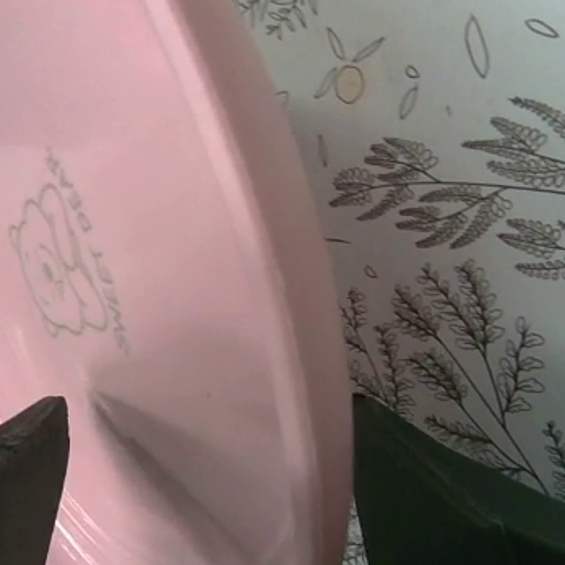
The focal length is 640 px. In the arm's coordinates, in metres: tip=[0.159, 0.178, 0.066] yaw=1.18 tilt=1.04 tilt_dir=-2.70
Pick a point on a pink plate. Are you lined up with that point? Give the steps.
Pink plate: pixel (99, 234)
Spot straight below the gripper: (207, 409)
Error right in the picture ≈ -0.007 m
Error up in the picture ≈ 0.041 m
Picture right, in the arm's axes = (cos(yaw), sin(yaw)) = (cos(1.18), sin(1.18)) = (0.381, 0.925)
Picture up, in the arm's axes = (-sin(yaw), cos(yaw)) = (-0.925, 0.381)
Move = error right × picture right + error up × picture up = -0.007 × (0.381, 0.925) + 0.041 × (-0.925, 0.381) = (-0.041, 0.009) m
New position = tip + move = (0.159, 0.178) + (-0.041, 0.009) = (0.118, 0.187) m
Distance to move = √((-0.041)² + 0.009²) = 0.042 m
Lined up (within 0.02 m)? 0.042 ≥ 0.02, so no
